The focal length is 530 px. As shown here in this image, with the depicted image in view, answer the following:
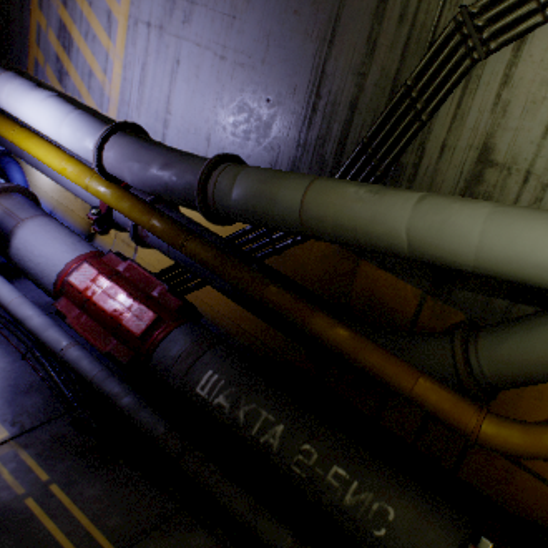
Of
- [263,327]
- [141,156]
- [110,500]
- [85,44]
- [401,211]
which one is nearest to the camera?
[401,211]

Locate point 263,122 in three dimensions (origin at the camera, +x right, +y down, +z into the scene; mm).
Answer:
(-85, -1615, 5555)

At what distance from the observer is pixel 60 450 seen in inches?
199

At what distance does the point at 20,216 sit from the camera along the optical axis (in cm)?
697

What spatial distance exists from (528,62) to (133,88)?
188 inches

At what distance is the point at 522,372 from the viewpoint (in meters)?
3.65

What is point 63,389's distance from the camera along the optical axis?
5.57m

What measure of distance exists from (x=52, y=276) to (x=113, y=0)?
11.1ft

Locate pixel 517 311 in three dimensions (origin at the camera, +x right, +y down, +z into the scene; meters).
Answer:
(2.07, 0.31, 4.28)

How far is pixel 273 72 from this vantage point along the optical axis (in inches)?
209

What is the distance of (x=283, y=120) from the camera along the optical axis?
212 inches

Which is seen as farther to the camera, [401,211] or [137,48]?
[137,48]

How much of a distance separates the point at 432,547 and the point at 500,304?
6.41ft

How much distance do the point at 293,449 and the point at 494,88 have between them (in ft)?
11.2

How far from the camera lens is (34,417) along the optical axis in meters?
5.32

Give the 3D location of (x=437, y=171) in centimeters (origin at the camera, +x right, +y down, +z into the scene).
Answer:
(144, -90, 444)

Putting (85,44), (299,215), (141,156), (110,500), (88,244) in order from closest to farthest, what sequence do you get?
(299,215), (110,500), (141,156), (88,244), (85,44)

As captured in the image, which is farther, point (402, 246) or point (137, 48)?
point (137, 48)

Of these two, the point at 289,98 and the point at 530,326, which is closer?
the point at 530,326

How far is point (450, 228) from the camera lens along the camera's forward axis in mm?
3241

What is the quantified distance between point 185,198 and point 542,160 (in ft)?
9.86

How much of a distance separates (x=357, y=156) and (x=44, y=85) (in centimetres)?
367

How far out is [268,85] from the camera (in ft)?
17.7
